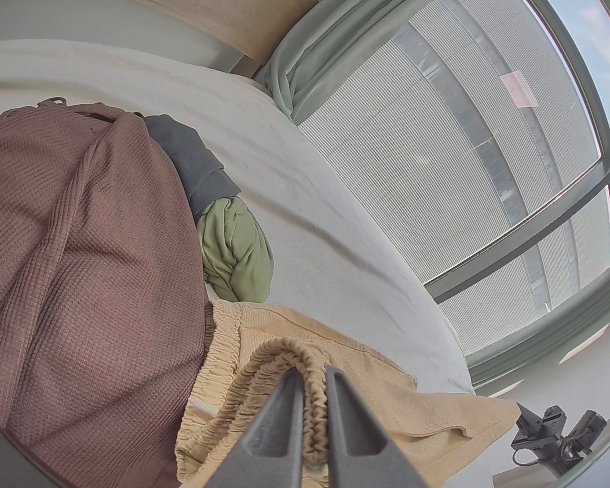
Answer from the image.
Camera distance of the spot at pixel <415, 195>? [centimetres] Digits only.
116.4
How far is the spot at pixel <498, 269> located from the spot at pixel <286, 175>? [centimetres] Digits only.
139.3
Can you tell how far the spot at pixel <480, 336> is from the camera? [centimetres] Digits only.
133.1
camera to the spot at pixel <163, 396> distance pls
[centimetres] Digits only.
11.6
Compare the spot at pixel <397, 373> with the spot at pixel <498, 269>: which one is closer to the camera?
spot at pixel <397, 373>
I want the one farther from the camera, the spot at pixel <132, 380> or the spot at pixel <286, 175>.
spot at pixel <286, 175>
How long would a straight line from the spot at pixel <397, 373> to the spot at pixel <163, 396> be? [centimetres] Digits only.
41.5
